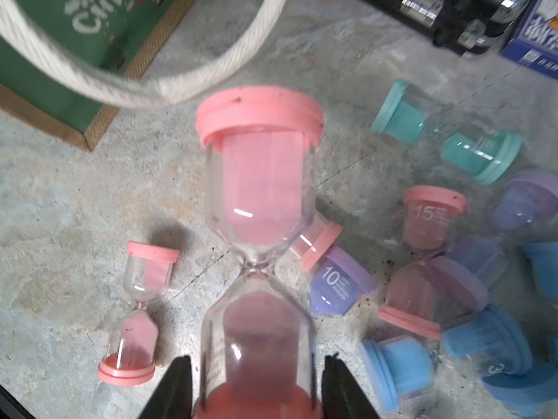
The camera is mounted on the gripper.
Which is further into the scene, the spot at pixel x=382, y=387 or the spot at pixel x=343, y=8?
the spot at pixel x=343, y=8

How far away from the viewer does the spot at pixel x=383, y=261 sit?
26.4 cm

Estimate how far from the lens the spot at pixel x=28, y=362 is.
25.9 cm

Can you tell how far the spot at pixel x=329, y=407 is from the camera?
8.3 cm

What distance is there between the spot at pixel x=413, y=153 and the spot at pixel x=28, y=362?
40.2 cm

